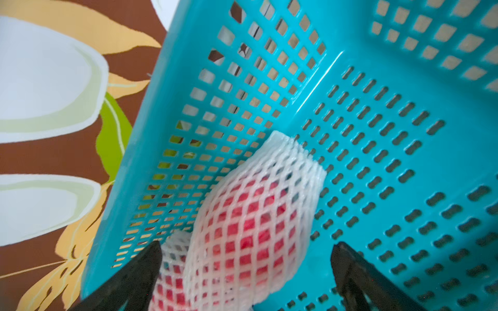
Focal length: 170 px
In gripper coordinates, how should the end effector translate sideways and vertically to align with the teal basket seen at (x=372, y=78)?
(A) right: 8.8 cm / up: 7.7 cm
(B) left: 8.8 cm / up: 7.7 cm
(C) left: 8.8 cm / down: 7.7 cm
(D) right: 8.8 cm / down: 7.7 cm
A
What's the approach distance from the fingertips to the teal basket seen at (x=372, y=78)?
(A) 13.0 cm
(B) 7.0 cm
B
